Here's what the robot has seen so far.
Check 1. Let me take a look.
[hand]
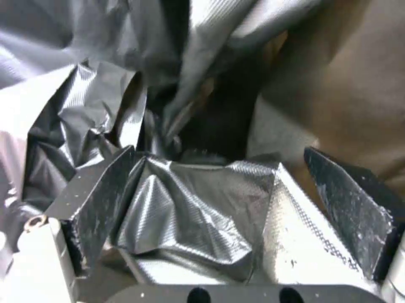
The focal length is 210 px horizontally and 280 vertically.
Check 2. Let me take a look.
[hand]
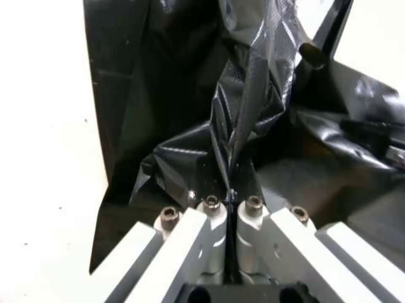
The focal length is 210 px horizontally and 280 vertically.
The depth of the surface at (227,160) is 9cm.
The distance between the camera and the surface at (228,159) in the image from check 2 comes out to 9cm.
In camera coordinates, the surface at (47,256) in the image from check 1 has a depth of 6cm.
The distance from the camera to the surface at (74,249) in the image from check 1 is 7cm.
